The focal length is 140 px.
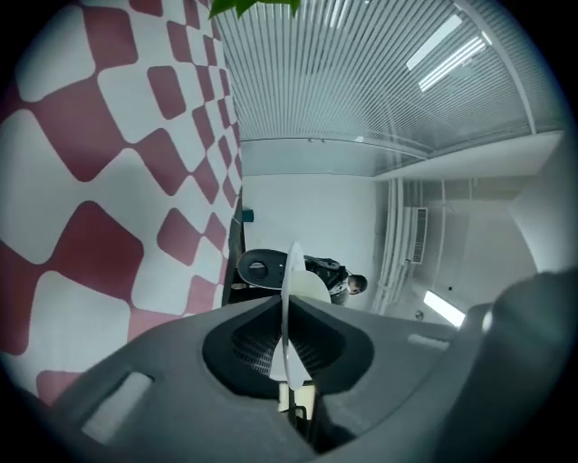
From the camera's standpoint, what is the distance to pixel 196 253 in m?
0.207

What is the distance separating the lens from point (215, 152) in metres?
0.273

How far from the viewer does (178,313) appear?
14.1 cm

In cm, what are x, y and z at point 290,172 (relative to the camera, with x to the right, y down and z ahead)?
(2.3, -92.5, 203.5)

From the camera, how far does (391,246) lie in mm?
2193

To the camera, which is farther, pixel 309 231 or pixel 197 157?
pixel 309 231

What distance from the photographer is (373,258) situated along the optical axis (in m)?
2.643

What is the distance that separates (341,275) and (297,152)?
4.024 feet

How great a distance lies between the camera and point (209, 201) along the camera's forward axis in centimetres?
26.1

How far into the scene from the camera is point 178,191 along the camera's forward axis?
0.167 metres

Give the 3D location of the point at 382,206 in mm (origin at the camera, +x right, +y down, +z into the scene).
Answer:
(1900, -513, 2432)

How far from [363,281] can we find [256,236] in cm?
190.6

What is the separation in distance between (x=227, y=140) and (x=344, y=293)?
50.26 inches

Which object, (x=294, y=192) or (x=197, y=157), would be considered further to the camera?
(x=294, y=192)

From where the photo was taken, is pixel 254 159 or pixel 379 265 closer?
pixel 254 159

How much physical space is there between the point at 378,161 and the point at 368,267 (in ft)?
7.148

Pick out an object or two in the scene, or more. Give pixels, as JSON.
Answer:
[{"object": "plate", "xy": [286, 303]}, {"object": "checked cloth", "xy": [116, 182]}]

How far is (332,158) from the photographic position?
138.9 cm
